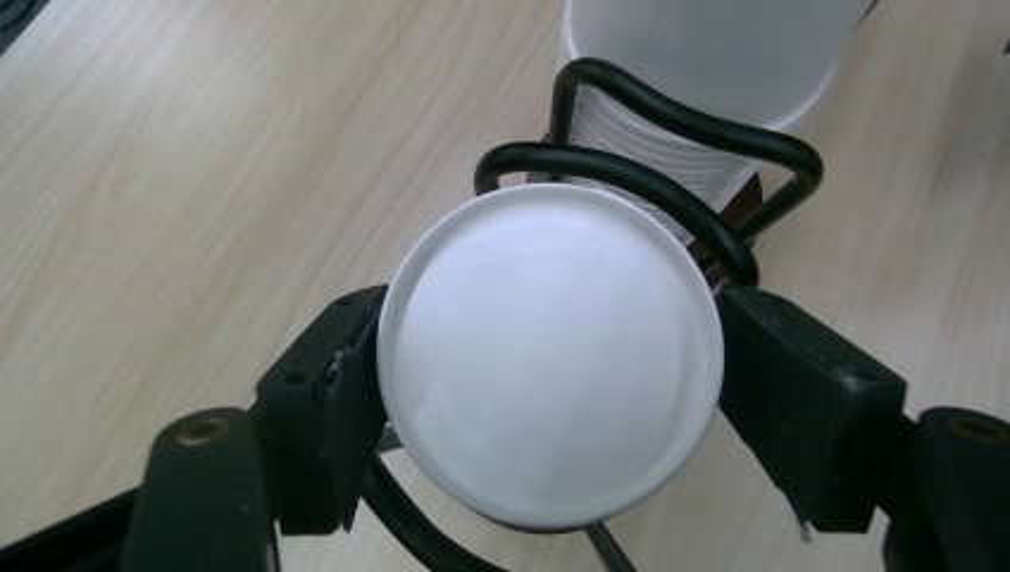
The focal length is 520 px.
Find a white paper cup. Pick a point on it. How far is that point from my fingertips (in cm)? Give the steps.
Where the fingertips would meet: pixel (549, 320), depth ≈ 11.4 cm
White paper cup: pixel (551, 332), depth ≈ 8.0 cm
Ahead = object depth - fingertip depth = 8.0 - 11.4 = -3.4 cm
Right of the fingertips ≈ -0.3 cm
Down from the fingertips ≈ 0.0 cm
Straight-line distance = √(ahead² + right² + down²) = √((-3.4)² + (-0.3)² + 0.0²) = 3.4 cm
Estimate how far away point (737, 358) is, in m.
0.087
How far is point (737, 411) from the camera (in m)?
0.088
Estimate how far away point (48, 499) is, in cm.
22.0
